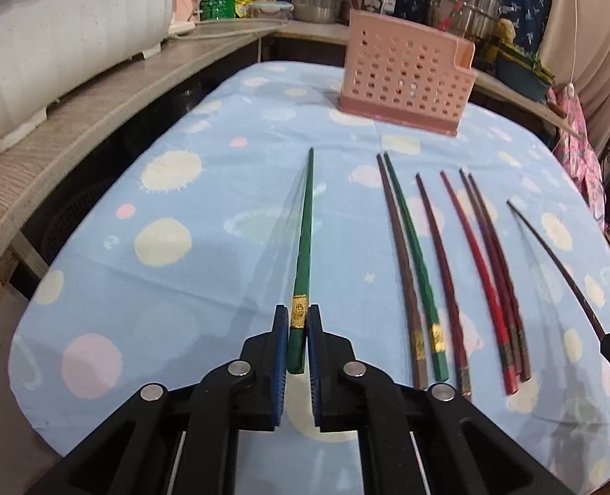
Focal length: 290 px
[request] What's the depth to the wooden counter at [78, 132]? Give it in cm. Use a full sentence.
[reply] The wooden counter at [78, 132] has a depth from the camera of 18.3 centimeters.
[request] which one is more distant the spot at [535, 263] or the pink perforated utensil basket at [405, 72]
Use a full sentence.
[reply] Given the spot at [535, 263] and the pink perforated utensil basket at [405, 72], the farther one from the lens is the pink perforated utensil basket at [405, 72].
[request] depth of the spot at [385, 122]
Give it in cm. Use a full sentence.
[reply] Relative to the camera, the spot at [385, 122] sits at a depth of 35.2 centimeters.
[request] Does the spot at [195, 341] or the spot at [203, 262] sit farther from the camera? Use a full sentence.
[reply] Of the pair the spot at [195, 341] and the spot at [203, 262], the one farther out is the spot at [203, 262].
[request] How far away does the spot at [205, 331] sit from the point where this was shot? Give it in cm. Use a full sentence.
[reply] From where the picture was taken, the spot at [205, 331] is about 16.3 centimeters away.
